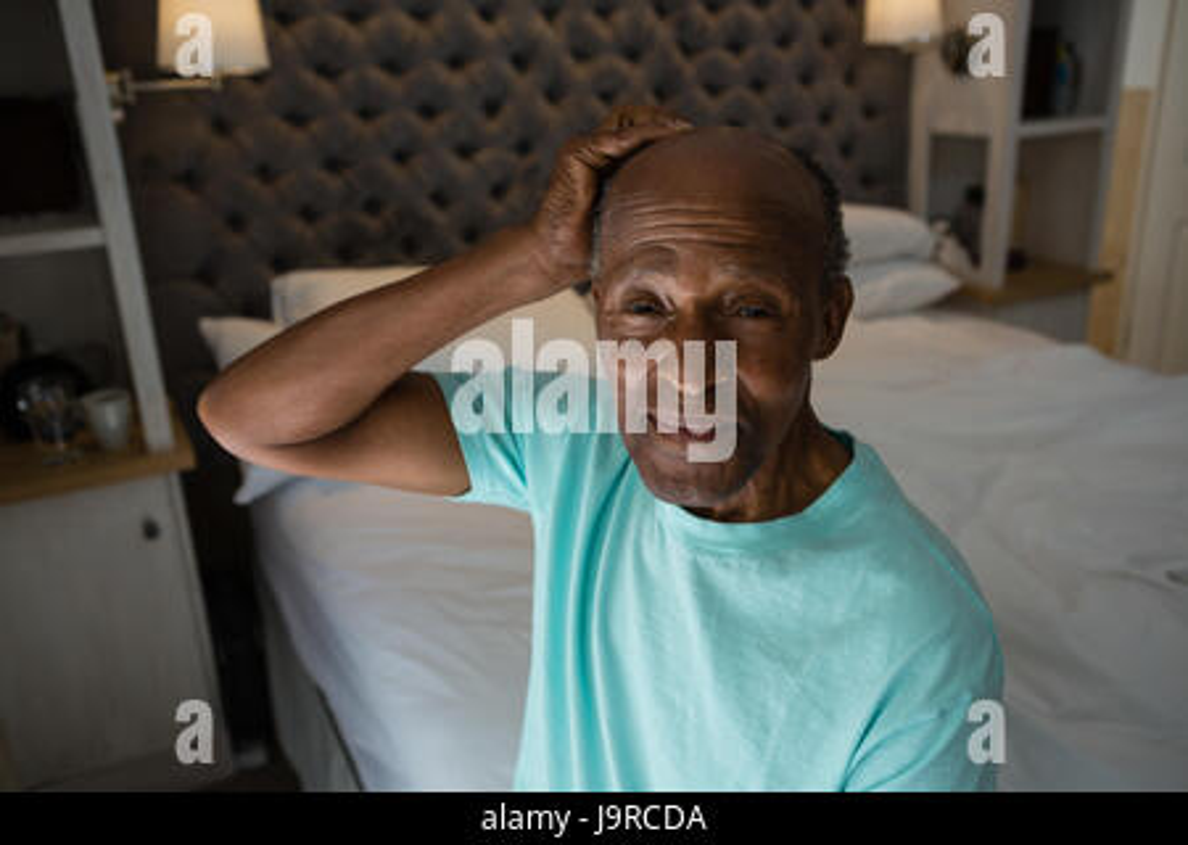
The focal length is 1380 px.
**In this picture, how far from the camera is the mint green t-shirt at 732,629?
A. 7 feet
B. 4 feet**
B.

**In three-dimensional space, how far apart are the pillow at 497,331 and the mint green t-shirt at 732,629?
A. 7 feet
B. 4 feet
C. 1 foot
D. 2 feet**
B.

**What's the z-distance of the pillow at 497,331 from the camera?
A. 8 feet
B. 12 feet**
A.

